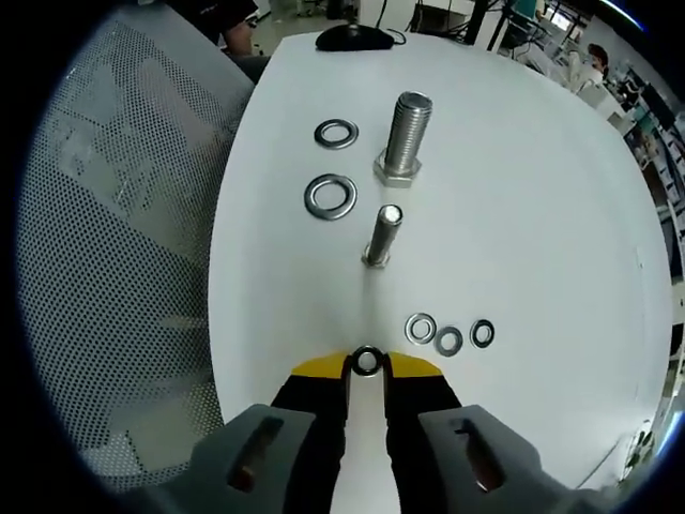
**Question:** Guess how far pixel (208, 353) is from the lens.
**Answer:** Pixel (208, 353) sits about 5.6 inches away.

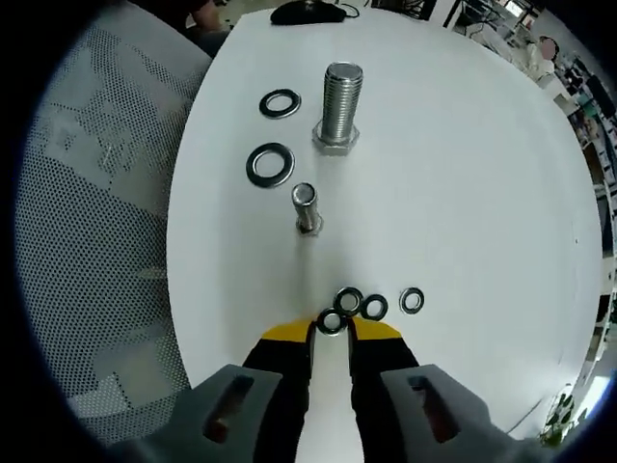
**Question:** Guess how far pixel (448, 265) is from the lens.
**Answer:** Pixel (448, 265) sits about 5.1 inches away.

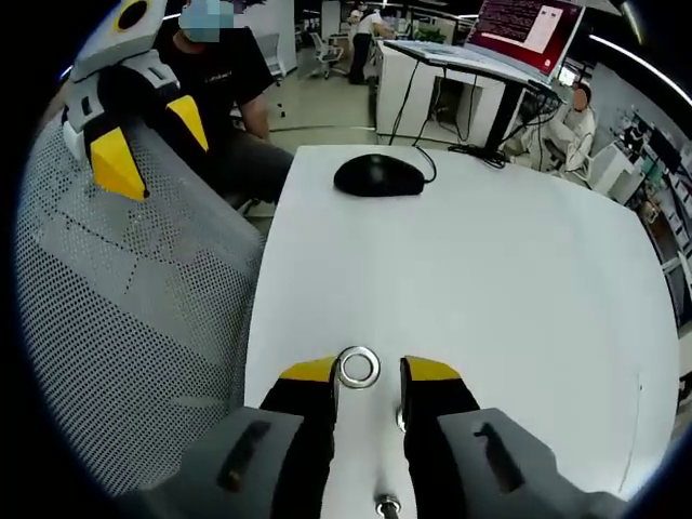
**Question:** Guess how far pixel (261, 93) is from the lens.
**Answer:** Pixel (261, 93) sits about 22.8 inches away.

